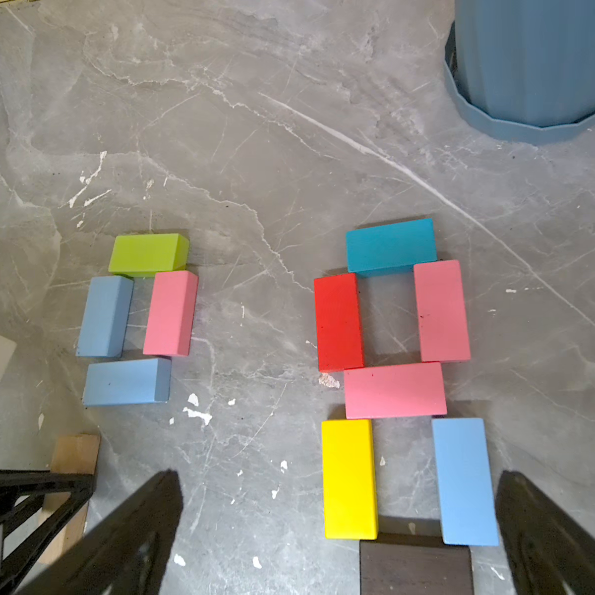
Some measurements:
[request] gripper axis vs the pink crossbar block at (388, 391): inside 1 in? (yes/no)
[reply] no
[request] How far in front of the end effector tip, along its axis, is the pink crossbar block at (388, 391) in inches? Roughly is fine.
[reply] 4 in
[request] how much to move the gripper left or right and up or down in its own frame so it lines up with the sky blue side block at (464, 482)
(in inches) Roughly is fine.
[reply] right 3 in, down 3 in
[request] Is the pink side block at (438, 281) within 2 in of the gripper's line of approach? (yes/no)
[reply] no
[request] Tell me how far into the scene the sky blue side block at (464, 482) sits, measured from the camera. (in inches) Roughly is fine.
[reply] 7 in
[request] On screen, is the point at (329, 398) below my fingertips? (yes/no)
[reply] no
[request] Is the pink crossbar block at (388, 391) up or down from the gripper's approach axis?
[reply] down
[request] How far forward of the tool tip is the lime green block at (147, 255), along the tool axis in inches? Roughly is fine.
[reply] 7 in
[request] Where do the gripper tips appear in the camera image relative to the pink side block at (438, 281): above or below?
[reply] below
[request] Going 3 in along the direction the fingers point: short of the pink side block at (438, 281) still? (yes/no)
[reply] yes
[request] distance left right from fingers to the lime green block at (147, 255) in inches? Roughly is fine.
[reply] left 6 in
